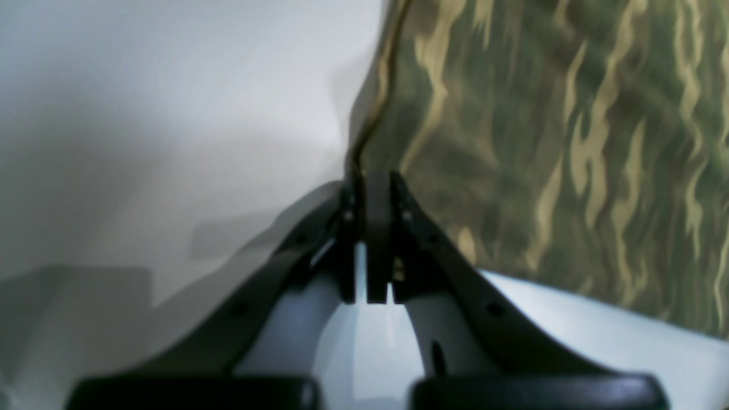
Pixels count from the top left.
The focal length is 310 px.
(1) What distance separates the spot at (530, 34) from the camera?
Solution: 145 millimetres
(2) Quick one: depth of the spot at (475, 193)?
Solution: 134 millimetres
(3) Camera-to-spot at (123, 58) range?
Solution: 97 millimetres
